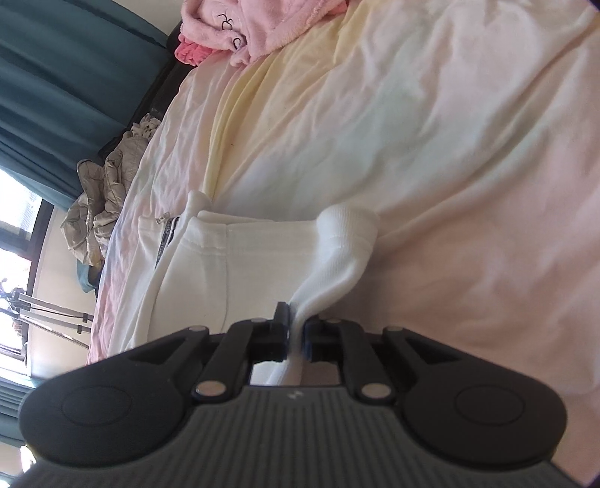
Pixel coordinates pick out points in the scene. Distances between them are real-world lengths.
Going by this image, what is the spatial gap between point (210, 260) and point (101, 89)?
1655 mm

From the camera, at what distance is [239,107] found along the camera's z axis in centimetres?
33.2

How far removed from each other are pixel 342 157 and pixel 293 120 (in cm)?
8.9

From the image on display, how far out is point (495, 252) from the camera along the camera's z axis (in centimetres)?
11.3

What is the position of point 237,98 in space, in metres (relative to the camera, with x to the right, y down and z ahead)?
(-0.077, -0.197, 0.344)

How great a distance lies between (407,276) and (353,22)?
0.28m

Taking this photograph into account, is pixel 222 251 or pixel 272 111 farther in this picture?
pixel 272 111

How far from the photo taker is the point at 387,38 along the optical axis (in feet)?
0.64

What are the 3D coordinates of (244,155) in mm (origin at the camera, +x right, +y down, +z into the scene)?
(-55, -96, 300)

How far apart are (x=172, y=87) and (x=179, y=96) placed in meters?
0.46

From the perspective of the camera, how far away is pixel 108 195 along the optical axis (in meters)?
0.97

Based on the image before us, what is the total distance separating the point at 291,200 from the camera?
0.23 metres

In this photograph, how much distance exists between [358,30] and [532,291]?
11.26 inches

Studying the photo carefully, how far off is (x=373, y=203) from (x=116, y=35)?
1.89m

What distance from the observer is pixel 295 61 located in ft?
0.95

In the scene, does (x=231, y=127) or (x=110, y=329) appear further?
(x=110, y=329)

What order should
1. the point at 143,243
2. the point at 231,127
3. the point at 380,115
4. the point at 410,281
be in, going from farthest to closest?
the point at 143,243 > the point at 231,127 > the point at 380,115 > the point at 410,281

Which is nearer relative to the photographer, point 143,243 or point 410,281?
point 410,281

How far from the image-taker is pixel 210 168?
1.048 feet

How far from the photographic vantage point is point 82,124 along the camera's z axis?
1.11m

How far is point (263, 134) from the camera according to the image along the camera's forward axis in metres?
0.29

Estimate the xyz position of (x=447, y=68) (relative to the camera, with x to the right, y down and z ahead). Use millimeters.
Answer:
(108, -123, 147)

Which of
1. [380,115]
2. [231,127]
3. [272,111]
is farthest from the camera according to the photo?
[231,127]
